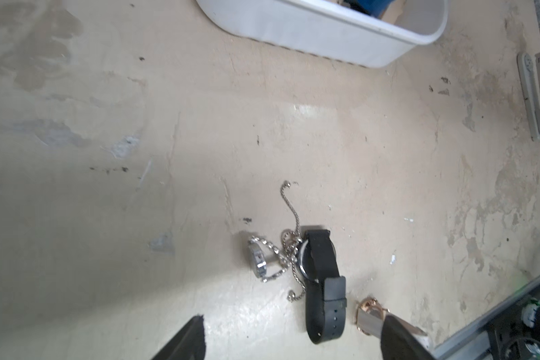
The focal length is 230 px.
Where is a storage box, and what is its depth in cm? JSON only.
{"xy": [331, 31], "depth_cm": 18.1}
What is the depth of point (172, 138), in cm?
17.2
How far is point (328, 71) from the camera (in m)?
0.235
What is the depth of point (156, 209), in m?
0.163
